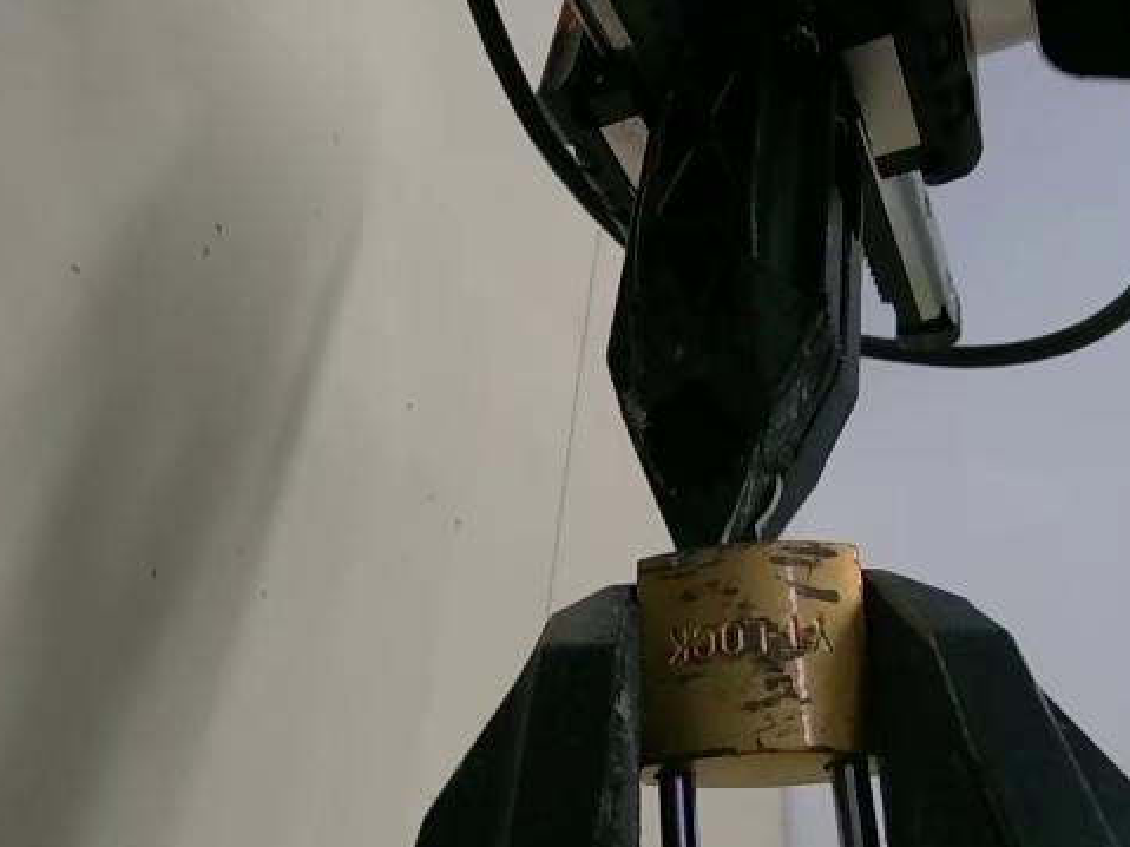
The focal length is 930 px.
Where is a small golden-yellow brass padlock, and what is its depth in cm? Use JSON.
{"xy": [751, 628], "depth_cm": 9.3}
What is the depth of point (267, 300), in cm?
26.6
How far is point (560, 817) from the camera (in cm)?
6.4
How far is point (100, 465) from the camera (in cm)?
20.4
